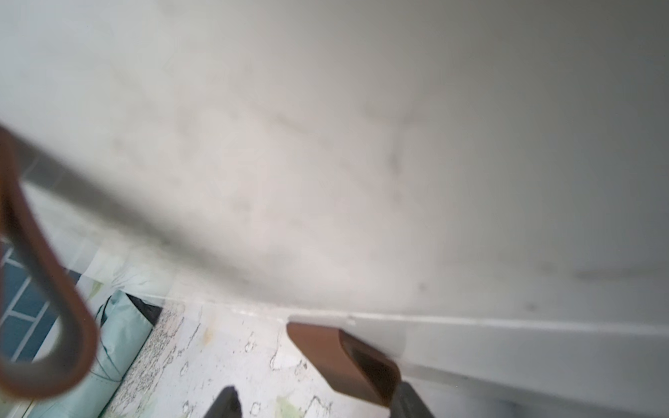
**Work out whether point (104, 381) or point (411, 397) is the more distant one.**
point (104, 381)

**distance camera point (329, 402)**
14.9 cm

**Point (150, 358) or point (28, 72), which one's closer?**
point (28, 72)

